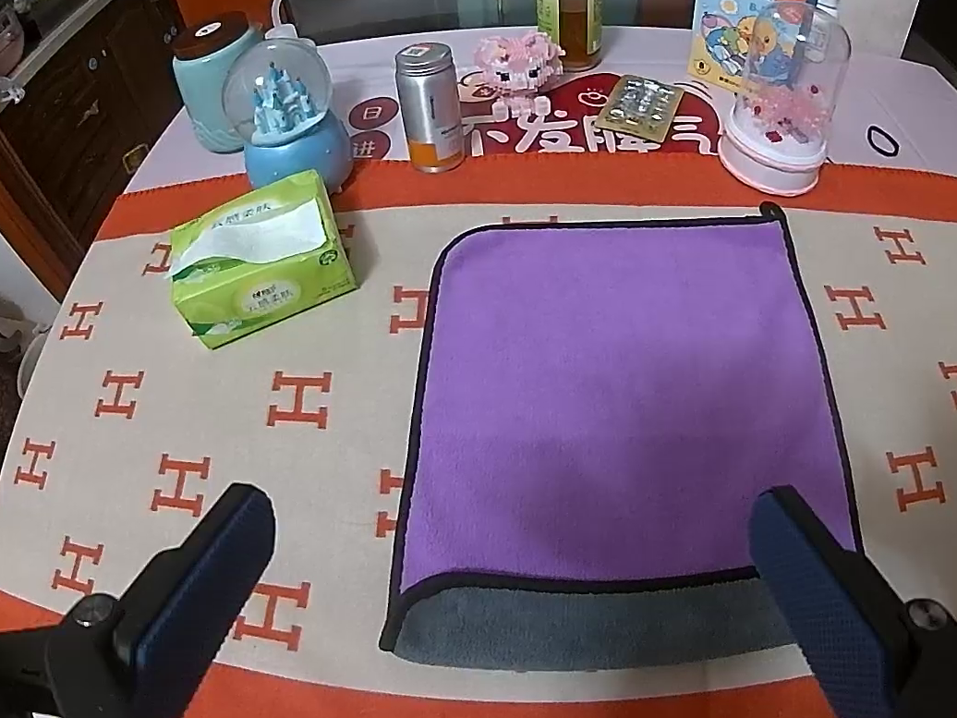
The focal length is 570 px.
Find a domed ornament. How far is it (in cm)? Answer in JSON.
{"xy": [787, 102], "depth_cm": 41.8}
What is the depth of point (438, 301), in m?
0.42
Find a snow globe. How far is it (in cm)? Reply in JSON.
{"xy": [293, 120], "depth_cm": 44.7}
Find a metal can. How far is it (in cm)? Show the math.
Pixel: (429, 106)
Endpoints: (400, 112), (459, 103)
Apparent size = sqrt((459 - 400)^2 + (112 - 103)^2) = 60 px
Actual size ≈ 5.1 cm
Depth = focal length * actual size / apparent size = 570 * 5.1 / 60 = 48.5 cm
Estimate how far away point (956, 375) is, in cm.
35.6
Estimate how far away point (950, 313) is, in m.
0.39
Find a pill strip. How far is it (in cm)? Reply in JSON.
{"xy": [639, 108], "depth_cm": 54.9}
